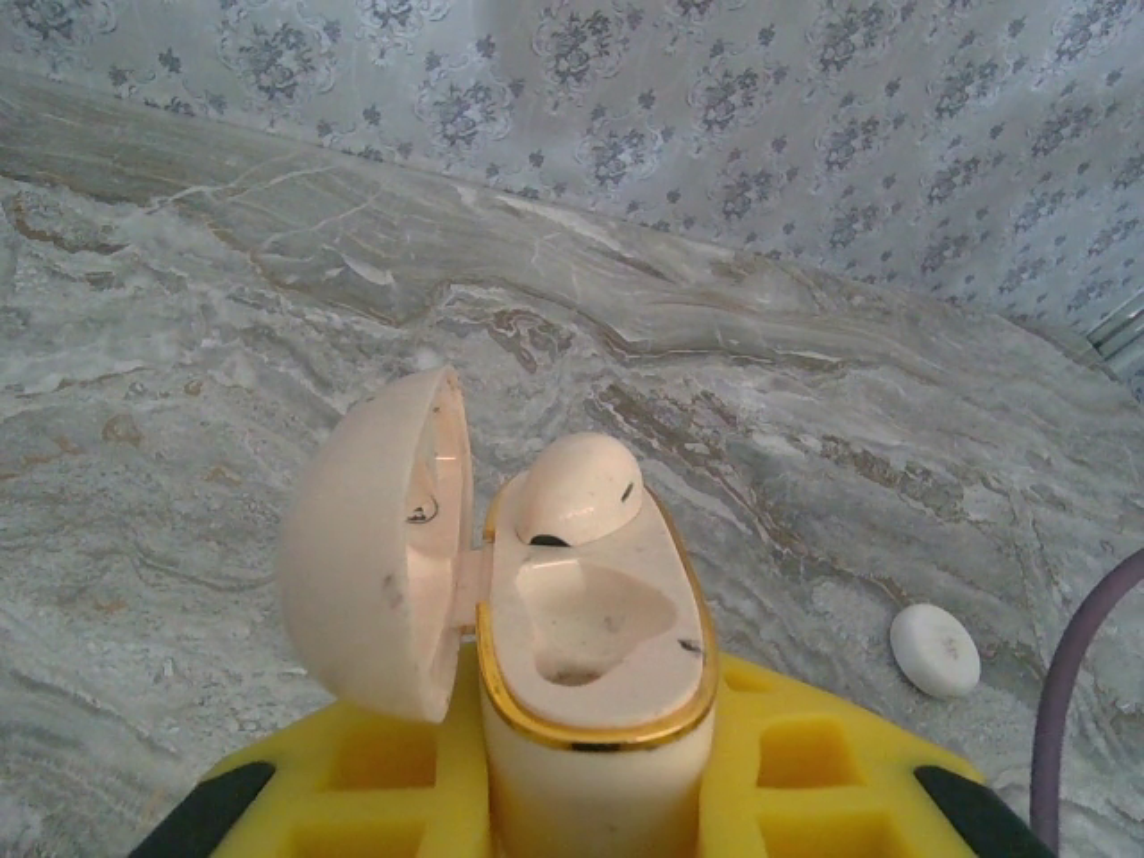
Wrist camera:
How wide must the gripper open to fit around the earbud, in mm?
14 millimeters
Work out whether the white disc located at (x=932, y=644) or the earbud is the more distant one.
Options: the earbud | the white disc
the white disc
